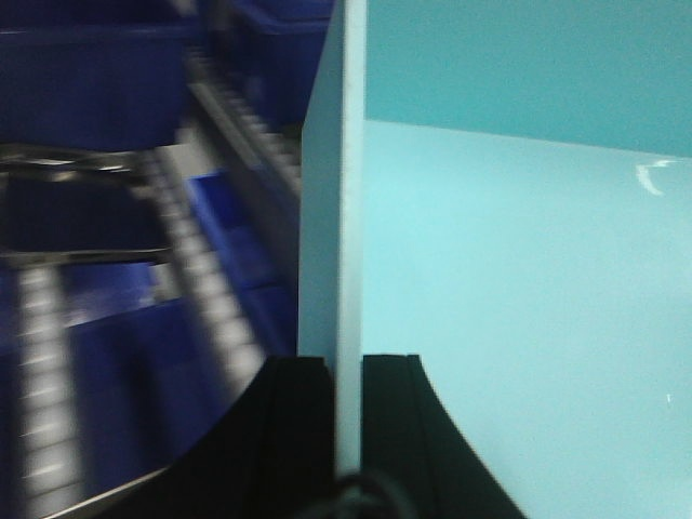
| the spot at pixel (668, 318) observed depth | 23 centimetres |
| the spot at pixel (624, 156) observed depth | 26 centimetres |
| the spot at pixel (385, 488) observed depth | 7 centimetres |
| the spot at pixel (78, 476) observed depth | 39 centimetres |
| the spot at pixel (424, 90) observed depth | 23 centimetres |
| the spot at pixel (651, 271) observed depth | 24 centimetres |
